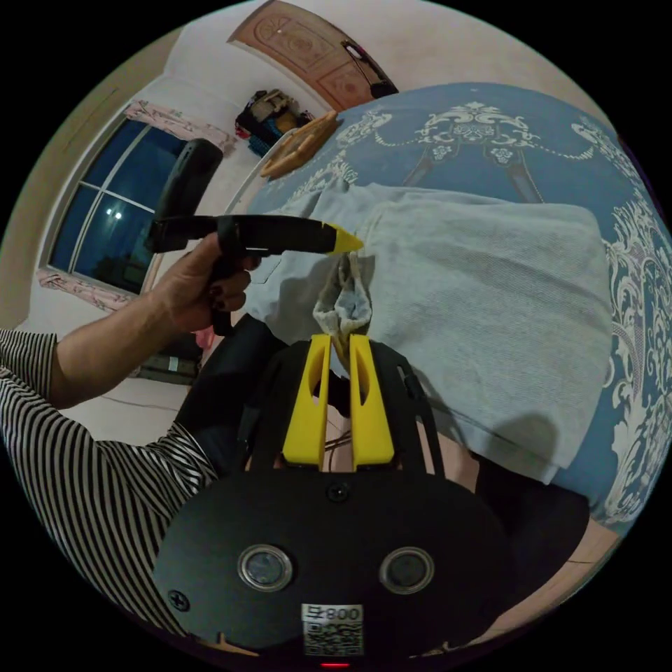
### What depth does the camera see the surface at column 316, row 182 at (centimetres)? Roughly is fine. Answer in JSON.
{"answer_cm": 61}

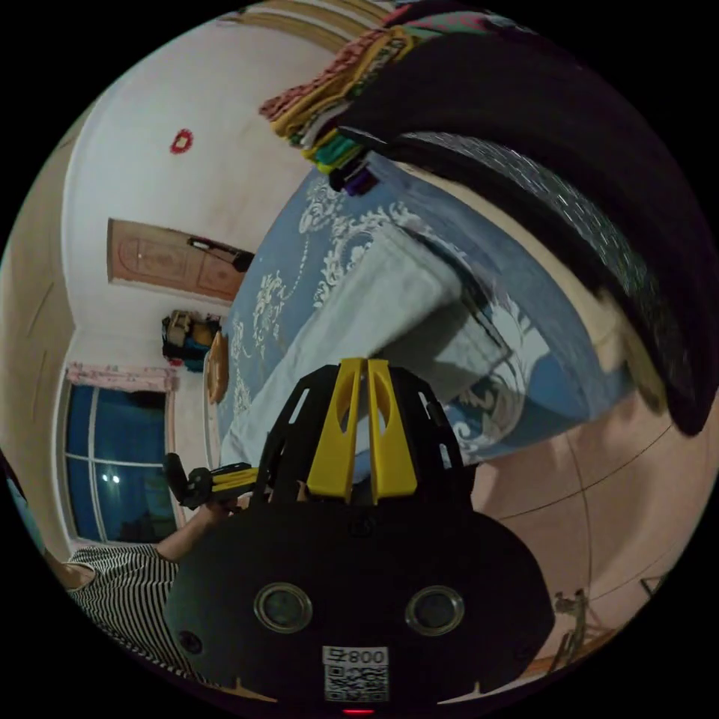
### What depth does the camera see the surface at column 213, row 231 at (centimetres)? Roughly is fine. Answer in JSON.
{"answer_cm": 224}

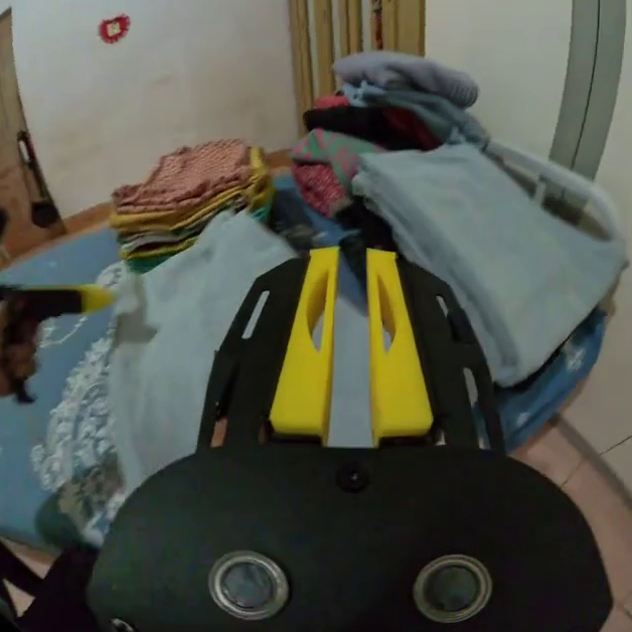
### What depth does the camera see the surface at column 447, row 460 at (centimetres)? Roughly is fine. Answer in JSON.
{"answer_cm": 5}

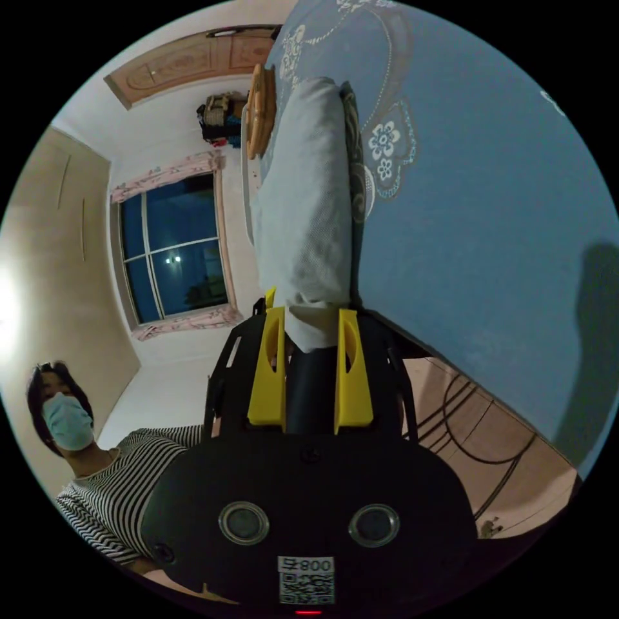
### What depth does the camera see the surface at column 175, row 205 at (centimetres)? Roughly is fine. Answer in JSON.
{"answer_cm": 266}

